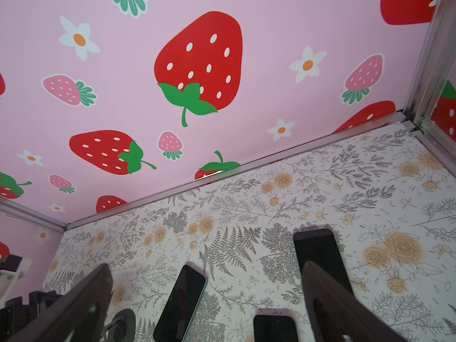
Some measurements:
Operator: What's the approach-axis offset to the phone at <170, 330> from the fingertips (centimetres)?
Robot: 15.4
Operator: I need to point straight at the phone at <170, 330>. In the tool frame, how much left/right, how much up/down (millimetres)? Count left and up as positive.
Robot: [76, -377]
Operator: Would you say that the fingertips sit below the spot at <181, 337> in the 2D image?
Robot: no
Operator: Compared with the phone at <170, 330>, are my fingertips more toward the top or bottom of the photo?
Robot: top
